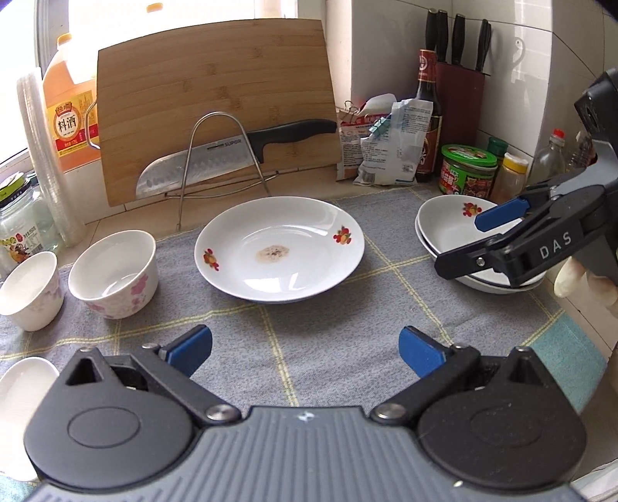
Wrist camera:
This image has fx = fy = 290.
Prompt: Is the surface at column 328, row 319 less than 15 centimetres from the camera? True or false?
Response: false

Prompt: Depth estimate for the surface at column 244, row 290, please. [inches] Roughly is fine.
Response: ~11 inches

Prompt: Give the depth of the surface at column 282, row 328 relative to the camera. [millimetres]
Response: ~251 millimetres

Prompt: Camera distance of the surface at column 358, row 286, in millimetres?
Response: ~289 millimetres

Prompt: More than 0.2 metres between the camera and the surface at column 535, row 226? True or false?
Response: false

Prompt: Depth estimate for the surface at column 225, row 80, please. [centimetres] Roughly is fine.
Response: ~33 centimetres

